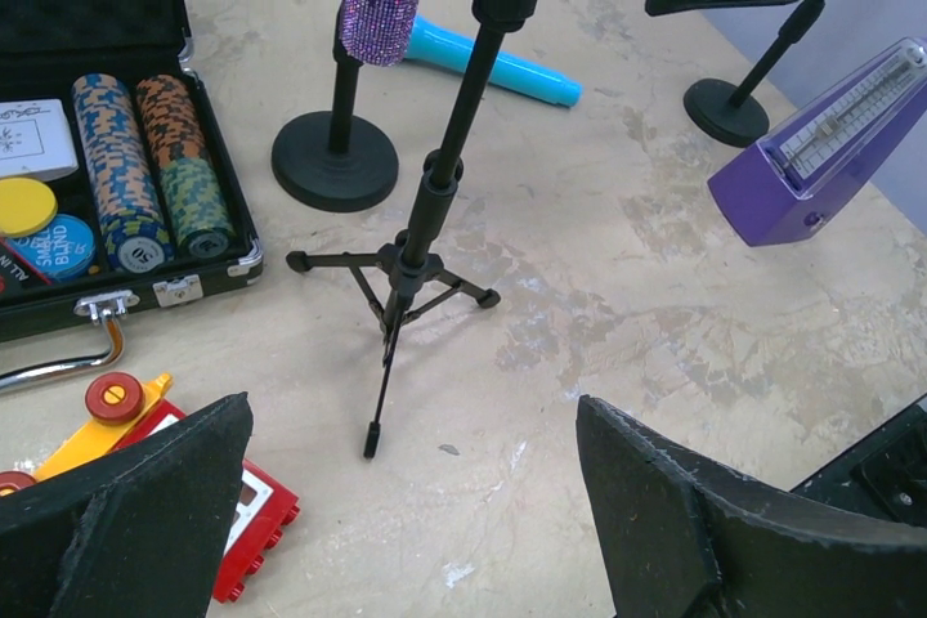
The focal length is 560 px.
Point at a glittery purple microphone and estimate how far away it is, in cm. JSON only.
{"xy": [376, 26], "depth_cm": 28.3}
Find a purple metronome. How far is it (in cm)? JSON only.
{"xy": [782, 189], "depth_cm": 53.2}
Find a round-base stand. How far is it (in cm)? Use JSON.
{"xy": [337, 183], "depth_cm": 46.3}
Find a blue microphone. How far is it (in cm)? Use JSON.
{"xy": [440, 48], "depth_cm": 56.9}
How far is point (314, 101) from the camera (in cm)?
52.6
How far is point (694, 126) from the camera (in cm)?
66.1
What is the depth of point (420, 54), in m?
0.573
